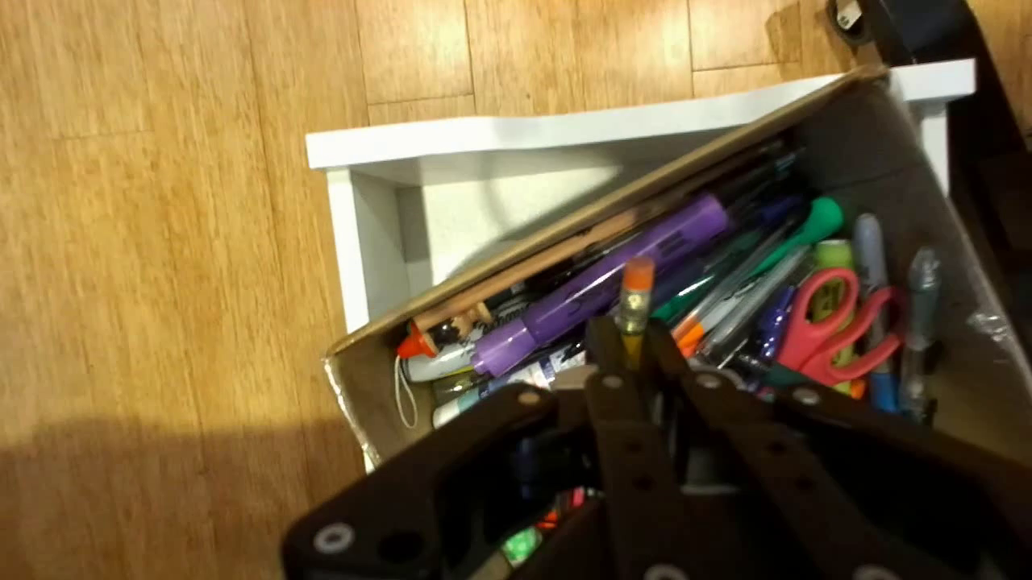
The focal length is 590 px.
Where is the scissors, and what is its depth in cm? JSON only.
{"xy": [815, 339], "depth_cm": 26.3}
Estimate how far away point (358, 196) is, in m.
0.321
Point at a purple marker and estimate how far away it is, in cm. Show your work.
Location: (686, 230)
Opposite edges: (474, 367), (722, 205)
Size in pixels = sqrt((722 - 474)^2 + (367 - 205)^2) = 296 px
Physical size: about 12.1 cm
Distance = focal length * physical size / size in pixels = 590 * 12.1 / 296 = 24.1 cm
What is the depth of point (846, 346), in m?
0.278
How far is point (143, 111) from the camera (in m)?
0.751
